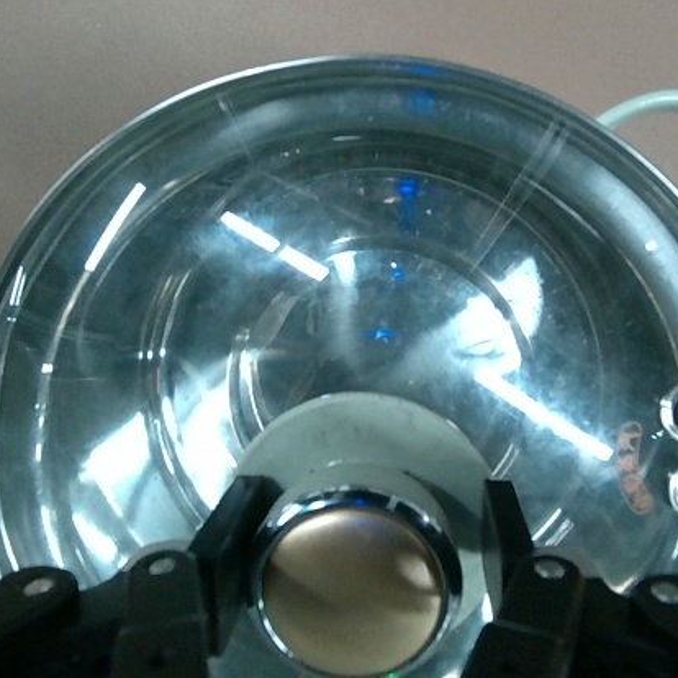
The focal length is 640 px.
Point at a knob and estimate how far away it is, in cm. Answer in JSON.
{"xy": [354, 588], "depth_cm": 12.8}
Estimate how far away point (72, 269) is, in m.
0.184
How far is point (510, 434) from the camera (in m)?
0.200
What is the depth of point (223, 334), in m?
0.203
